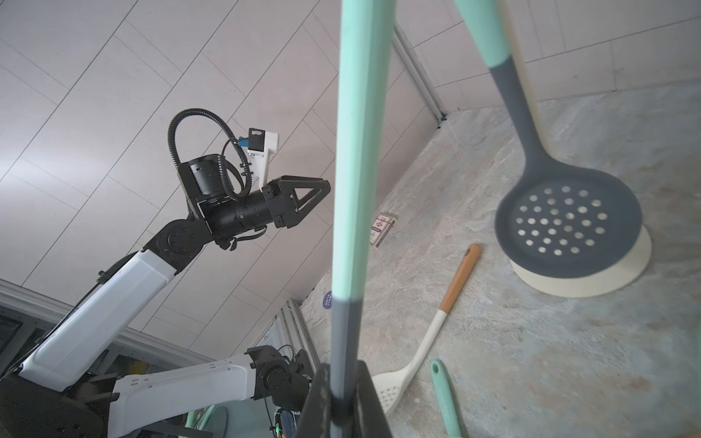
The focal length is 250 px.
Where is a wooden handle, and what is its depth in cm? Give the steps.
Position in the image: (473, 251)
Edges: (443, 311), (477, 244)
Size in the image = sqrt((477 - 443)^2 + (311 - 244)^2) = 75 px
Actual size ≈ 12.4 cm
Distance from the camera = focal length * actual size / size in the image = 250 * 12.4 / 75 = 41.3 cm
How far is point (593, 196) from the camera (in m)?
0.226
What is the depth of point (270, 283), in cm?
78.8
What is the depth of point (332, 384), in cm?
7.2
